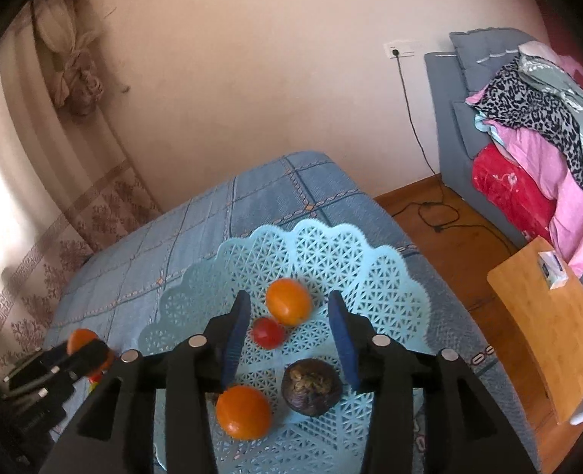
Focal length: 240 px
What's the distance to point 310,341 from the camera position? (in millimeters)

It's roughly 170 mm from the lens.

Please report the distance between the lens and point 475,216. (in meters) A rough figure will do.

Somewhere near 1.05 m.

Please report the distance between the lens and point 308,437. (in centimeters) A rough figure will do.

About 11 cm from the camera.

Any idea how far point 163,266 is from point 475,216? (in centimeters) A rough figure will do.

Around 148 cm, point to point.

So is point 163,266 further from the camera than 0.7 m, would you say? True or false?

False.

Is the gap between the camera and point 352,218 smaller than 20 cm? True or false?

False.

